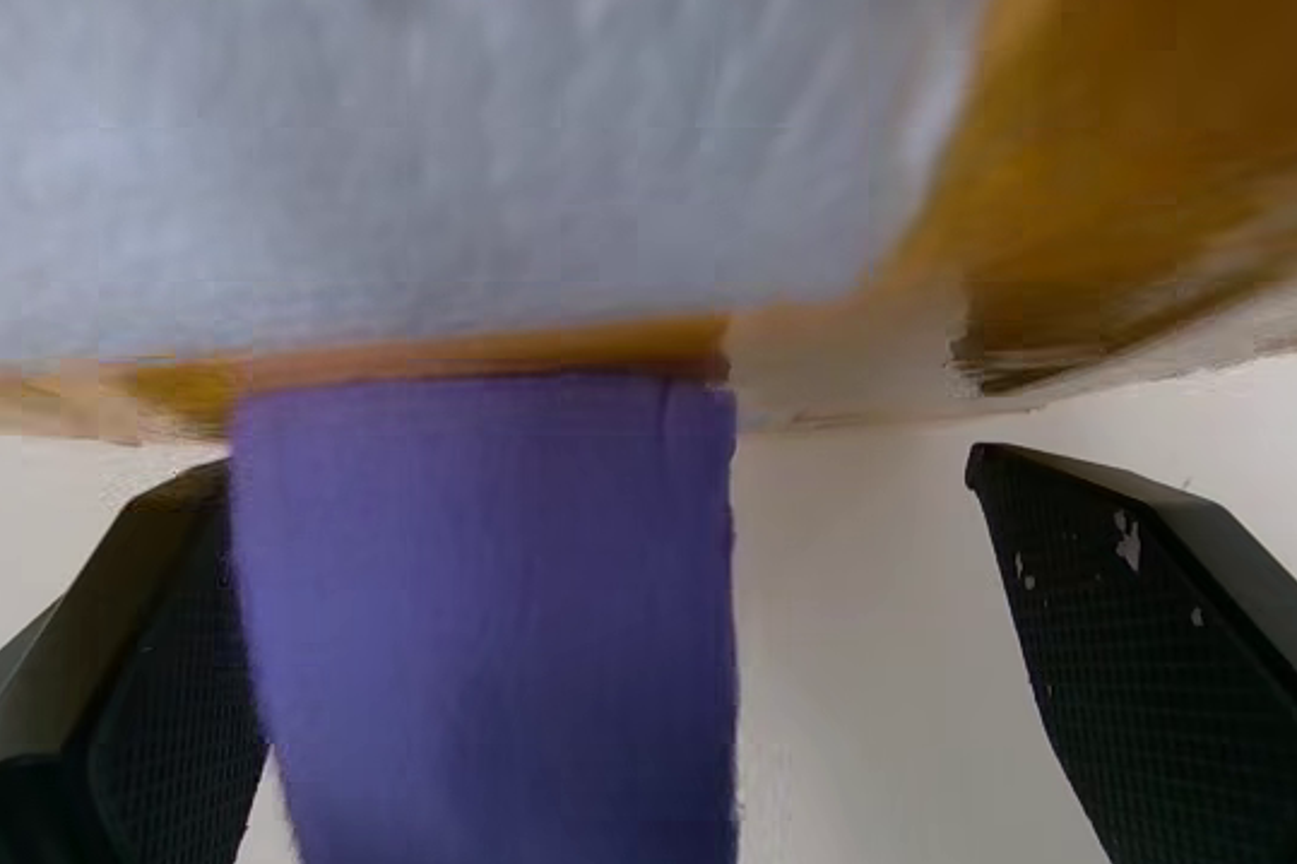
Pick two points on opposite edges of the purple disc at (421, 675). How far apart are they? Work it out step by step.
Actual size ≈ 3.3 cm
Edge pixels: (251, 675), (735, 675)
Size in pixels = 735 − 251 = 484 px
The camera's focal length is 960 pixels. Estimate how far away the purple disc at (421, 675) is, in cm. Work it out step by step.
Depth = focal length × actual size / size in pixels = 960 × 3.3 / 484 = 6.5 cm
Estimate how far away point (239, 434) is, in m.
0.065
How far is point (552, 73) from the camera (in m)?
0.038
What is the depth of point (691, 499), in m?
0.061
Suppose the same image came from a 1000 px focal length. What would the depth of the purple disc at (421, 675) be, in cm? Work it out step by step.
Depth = focal length × actual size / size in pixels = 1000 × 3.3 / 484 = 6.8 cm
